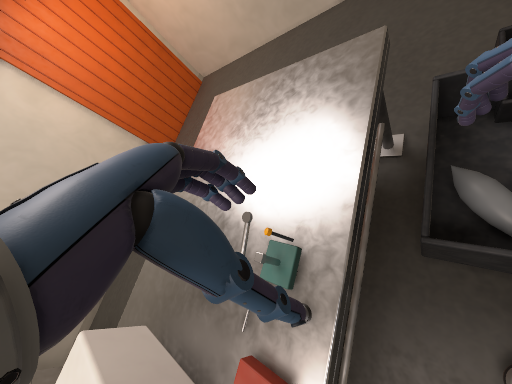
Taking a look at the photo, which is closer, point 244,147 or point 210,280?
point 210,280

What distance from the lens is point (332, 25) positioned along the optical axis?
2476 mm

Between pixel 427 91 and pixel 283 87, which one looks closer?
pixel 283 87

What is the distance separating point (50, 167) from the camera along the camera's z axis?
2767 mm

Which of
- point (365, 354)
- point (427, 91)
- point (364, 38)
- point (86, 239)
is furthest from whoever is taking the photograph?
point (427, 91)

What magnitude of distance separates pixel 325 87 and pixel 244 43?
3.26 m

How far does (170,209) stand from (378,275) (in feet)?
4.91

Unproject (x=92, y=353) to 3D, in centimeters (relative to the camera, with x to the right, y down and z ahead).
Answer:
(-55.1, 54.4, 68.6)

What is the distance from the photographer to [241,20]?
3110mm

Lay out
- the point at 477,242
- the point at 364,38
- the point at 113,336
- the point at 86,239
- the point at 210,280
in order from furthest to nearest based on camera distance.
the point at 477,242 → the point at 364,38 → the point at 113,336 → the point at 210,280 → the point at 86,239

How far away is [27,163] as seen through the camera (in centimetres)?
260.9

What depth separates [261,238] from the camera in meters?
0.83

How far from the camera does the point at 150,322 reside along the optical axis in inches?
41.12

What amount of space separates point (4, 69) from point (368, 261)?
14.234 ft

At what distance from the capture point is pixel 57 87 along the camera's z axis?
2.74m

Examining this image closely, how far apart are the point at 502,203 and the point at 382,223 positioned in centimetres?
53.0

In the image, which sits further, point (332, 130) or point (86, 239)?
point (332, 130)

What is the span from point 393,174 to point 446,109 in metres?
0.48

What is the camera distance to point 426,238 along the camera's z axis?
2.920 feet

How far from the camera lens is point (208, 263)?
8.9cm

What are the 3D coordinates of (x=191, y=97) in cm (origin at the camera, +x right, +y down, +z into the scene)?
(-133.3, -195.2, 420.9)

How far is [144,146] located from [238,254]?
76mm

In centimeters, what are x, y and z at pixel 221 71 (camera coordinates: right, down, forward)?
(-67.8, -236.7, 400.2)
